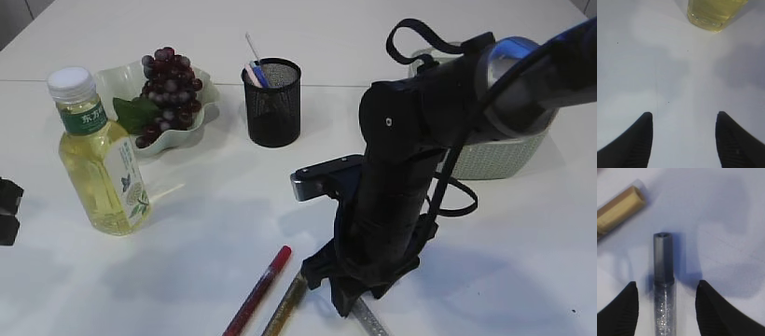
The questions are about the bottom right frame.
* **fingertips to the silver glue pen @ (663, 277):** 14 millimeters
